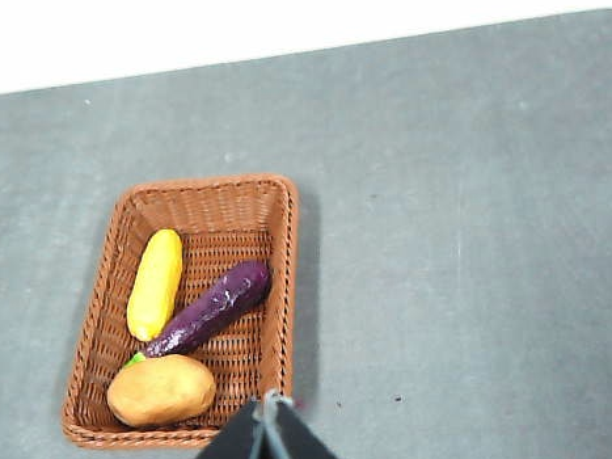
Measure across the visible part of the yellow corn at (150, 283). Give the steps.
Physical size ≈ 4.1 cm
Edges: (135, 278), (176, 291)
Size in the image = sqrt((176 - 135)^2 + (291 - 278)^2) = 43 px
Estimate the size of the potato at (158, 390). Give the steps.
Physical size ≈ 8.7 cm
Edges: (109, 403), (212, 377)
Size in the image = sqrt((212 - 109)^2 + (403 - 377)^2) = 106 px
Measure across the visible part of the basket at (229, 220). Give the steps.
Physical size ≈ 18.9 cm
Edges: (88, 307), (292, 315)
Size in the image = sqrt((292 - 88)^2 + (315 - 307)^2) = 204 px
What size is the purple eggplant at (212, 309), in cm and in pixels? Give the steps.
Physical size ≈ 14.1 cm
Edges: (146, 357), (268, 269)
Size in the image = sqrt((268 - 146)^2 + (357 - 269)^2) = 150 px
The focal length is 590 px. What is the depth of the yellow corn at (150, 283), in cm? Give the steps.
Depth = focal length * physical size / size in the image = 590 * 4.1 / 43 = 56.3 cm
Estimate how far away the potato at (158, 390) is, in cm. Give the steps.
Depth = focal length * physical size / size in the image = 590 * 8.7 / 106 = 48.4 cm
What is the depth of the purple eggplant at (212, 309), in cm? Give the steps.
Depth = focal length * physical size / size in the image = 590 * 14.1 / 150 = 55.5 cm
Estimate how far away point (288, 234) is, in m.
0.564
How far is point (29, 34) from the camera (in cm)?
77.3
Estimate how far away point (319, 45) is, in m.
0.792
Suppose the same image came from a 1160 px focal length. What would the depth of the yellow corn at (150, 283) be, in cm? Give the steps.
Depth = focal length * physical size / size in the image = 1160 * 4.1 / 43 = 110.6 cm
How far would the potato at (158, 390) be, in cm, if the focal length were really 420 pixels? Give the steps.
Depth = focal length * physical size / size in the image = 420 * 8.7 / 106 = 34.5 cm
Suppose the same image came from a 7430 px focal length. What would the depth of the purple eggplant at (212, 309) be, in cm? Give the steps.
Depth = focal length * physical size / size in the image = 7430 * 14.1 / 150 = 698.4 cm
